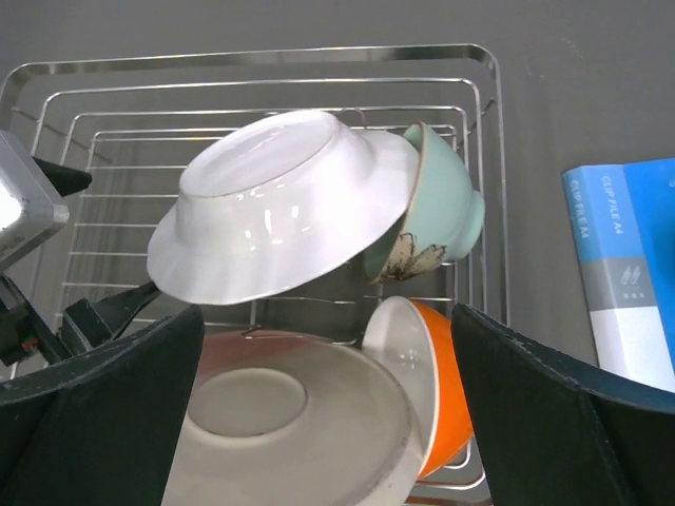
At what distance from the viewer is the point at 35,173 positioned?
141 millimetres

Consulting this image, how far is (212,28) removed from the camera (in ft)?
1.536

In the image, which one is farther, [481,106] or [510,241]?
[481,106]

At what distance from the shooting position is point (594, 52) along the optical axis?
403 millimetres

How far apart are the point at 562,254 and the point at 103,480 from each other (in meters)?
0.373

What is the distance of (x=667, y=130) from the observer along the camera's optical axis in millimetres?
375

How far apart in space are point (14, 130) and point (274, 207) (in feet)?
1.408

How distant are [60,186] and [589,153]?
43.3 centimetres

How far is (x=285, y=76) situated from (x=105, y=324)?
1.117 ft

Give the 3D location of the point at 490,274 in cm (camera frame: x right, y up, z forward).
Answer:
(13.6, -1.6, 36.5)

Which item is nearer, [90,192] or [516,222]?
[516,222]

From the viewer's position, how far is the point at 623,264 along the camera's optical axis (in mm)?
339

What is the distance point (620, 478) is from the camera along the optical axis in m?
0.064

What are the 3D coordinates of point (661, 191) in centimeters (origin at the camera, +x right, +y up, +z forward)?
(28.1, 5.6, 35.4)

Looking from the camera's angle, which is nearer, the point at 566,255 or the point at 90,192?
the point at 566,255

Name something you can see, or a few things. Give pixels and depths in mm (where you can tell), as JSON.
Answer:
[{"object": "wire dish rack", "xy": [253, 63]}, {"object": "pink-and-cream plate", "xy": [285, 422]}, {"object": "white bowl", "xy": [280, 206], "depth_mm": 230}, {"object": "blue paper pack", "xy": [628, 274], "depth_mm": 337}, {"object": "mint green bowl", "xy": [438, 206]}, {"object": "orange white-lined vessel", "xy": [432, 401]}]

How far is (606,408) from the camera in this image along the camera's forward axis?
6.6 centimetres

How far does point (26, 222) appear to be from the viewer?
0.427 feet
